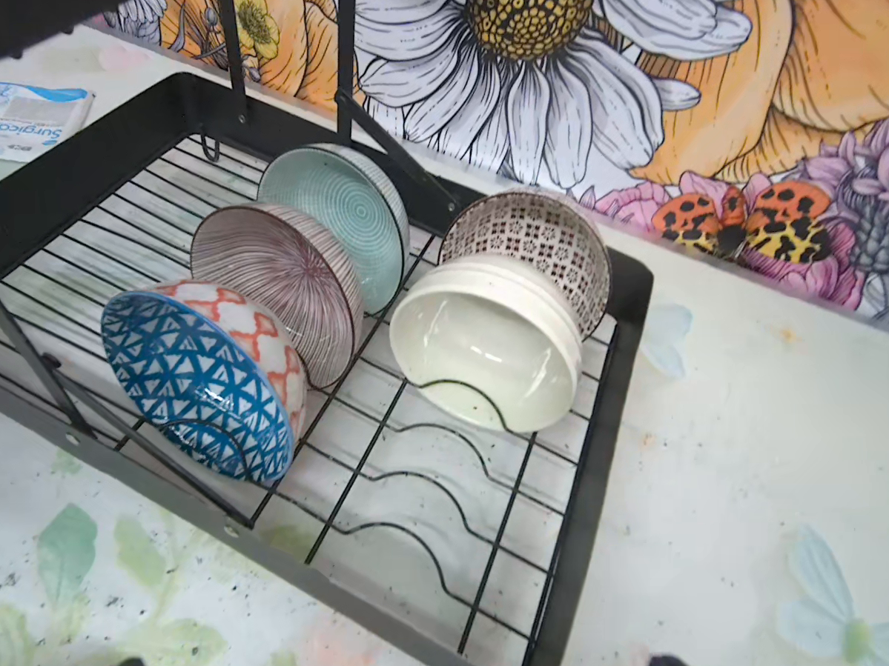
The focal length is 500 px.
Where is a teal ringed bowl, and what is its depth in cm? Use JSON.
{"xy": [347, 213], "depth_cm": 34.9}
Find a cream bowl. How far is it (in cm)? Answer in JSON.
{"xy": [484, 362], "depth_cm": 33.1}
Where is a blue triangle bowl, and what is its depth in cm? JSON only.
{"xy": [194, 385], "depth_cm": 30.7}
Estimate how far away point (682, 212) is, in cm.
48.9
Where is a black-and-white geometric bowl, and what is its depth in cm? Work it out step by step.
Location: (534, 236)
Opposite edges: (462, 210), (610, 288)
Span in pixels = √((610 - 462)² + (288 - 210)²) = 167 px
Real span ≈ 10.2 cm
Distance = focal length · real span / span in pixels = 500 · 10.2 / 167 = 30.5 cm
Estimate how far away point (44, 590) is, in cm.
26.5
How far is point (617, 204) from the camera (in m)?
0.51
